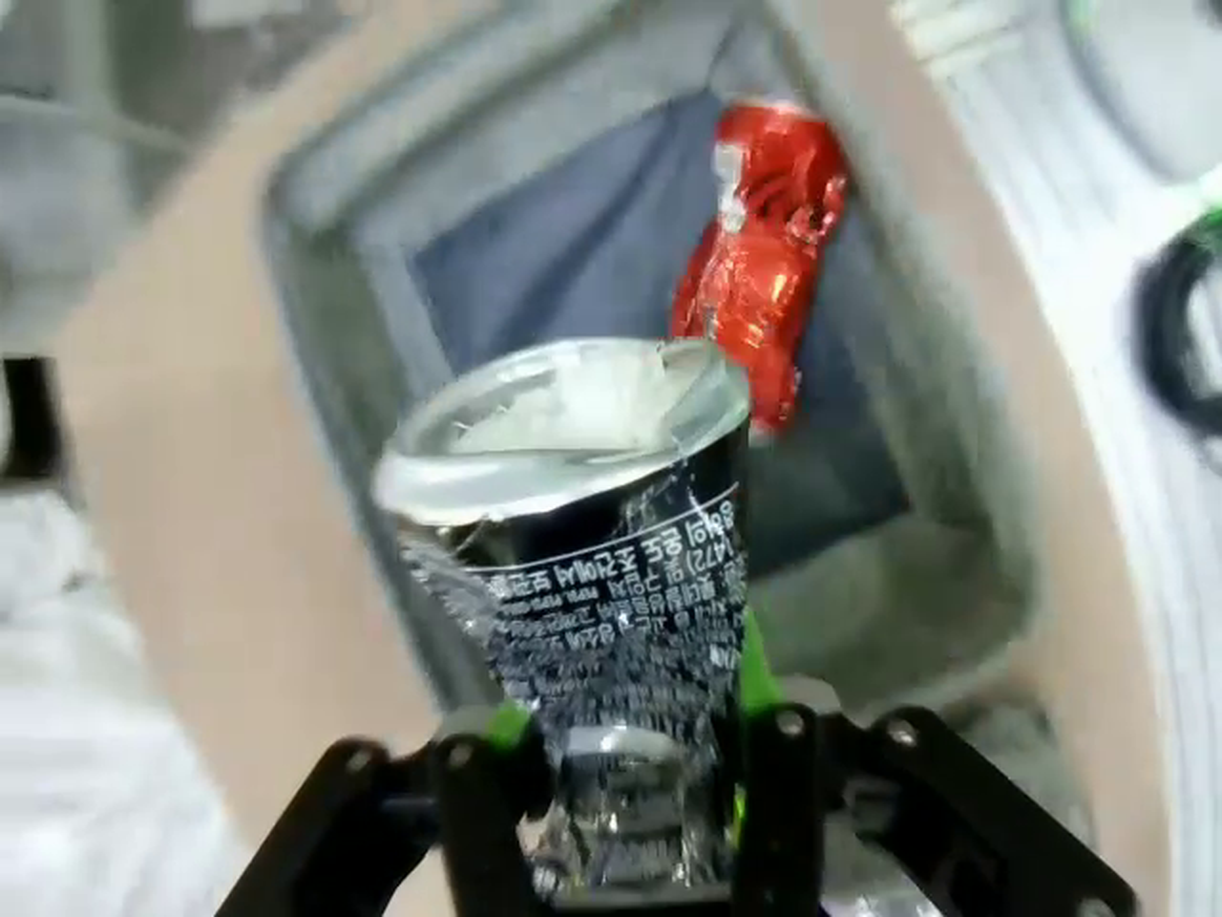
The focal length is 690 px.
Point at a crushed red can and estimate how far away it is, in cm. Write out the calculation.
Location: (745, 295)
Endpoints: (696, 248), (815, 277)
Span in pixels = √((815 - 696)² + (277 - 248)²) = 122 px
Actual span ≈ 4.6 cm
Depth = focal length · actual span / span in pixels = 690 · 4.6 / 122 = 26.0 cm
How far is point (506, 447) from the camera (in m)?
0.095
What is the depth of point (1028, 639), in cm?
19.0
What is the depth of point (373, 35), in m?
0.319
